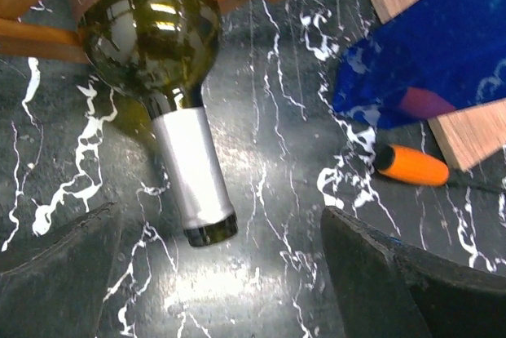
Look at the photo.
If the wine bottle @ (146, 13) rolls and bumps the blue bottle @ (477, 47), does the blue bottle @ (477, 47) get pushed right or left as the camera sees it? Right.
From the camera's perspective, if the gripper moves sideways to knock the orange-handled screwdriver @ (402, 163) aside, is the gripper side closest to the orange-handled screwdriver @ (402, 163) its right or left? Right.
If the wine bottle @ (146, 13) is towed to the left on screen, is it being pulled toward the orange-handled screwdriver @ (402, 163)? No.
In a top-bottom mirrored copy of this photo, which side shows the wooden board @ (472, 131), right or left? Right.
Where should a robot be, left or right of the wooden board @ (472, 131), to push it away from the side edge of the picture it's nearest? Right.
